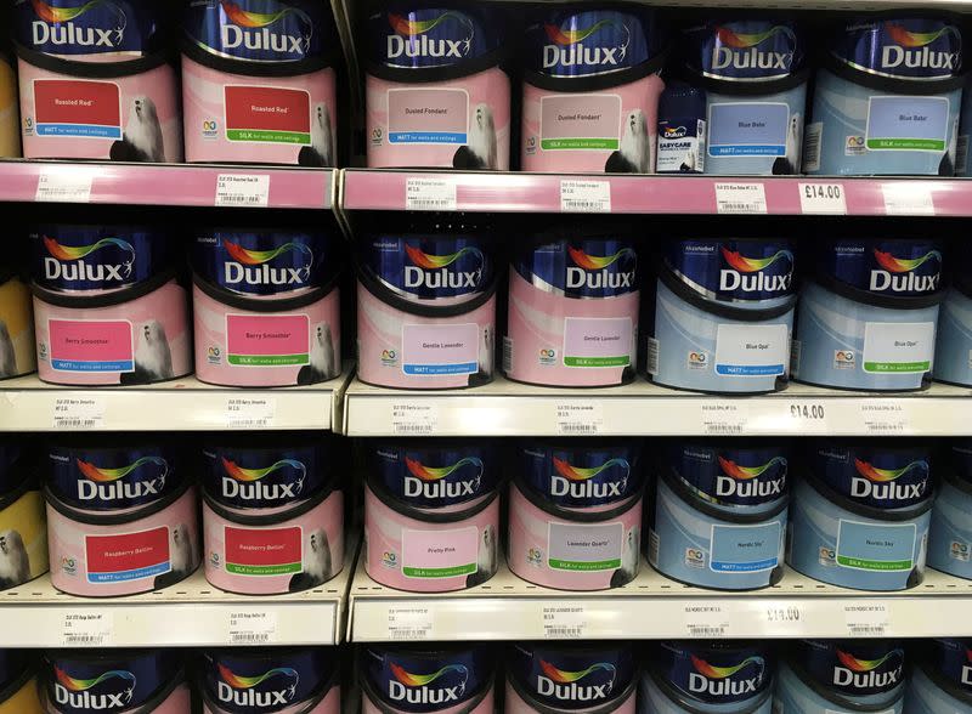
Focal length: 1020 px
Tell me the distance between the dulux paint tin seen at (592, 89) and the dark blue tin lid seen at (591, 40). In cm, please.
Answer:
Around 5.4 cm
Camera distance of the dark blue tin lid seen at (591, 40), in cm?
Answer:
Around 117.4 cm
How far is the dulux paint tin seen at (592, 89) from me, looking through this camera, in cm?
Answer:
Around 118.2 cm
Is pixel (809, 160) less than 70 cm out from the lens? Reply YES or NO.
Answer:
NO
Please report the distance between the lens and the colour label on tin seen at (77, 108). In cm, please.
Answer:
Around 116.3 cm
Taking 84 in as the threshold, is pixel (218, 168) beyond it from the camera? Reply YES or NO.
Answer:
NO
